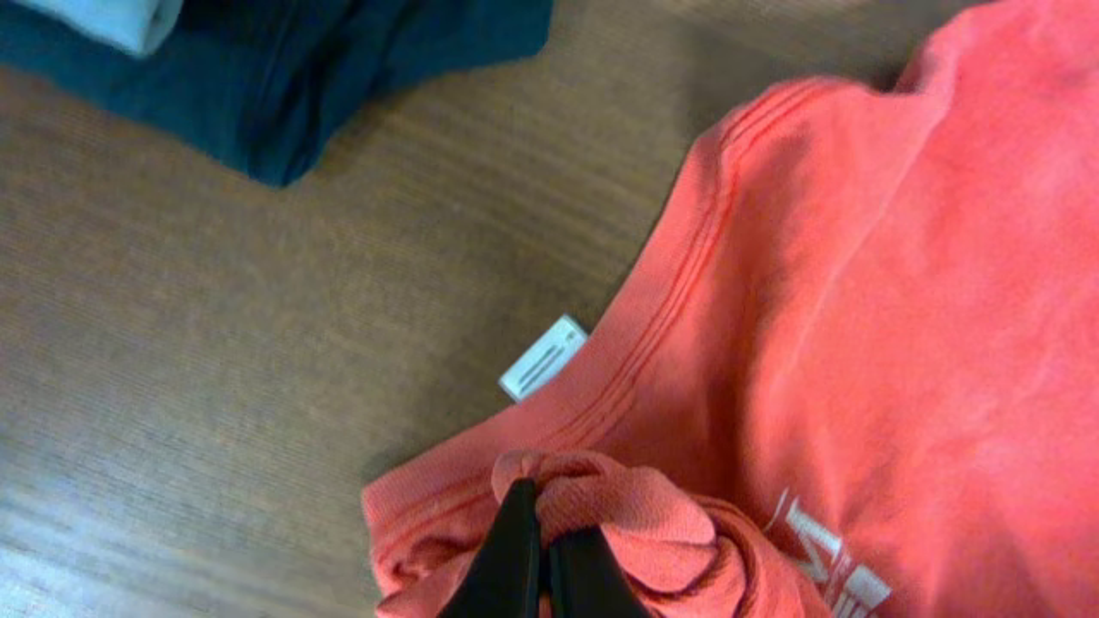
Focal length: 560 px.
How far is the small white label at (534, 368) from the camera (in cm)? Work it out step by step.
Actual size ≈ 3.6 cm
Edge pixels: (508, 395), (579, 324)
Apparent size = √((579 - 508)² + (395 - 324)²) = 100 px
Depth = focal length · actual size / apparent size = 560 · 3.6 / 100 = 20.2 cm
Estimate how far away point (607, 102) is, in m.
0.210
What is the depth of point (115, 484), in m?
0.195
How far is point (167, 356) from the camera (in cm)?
19.7
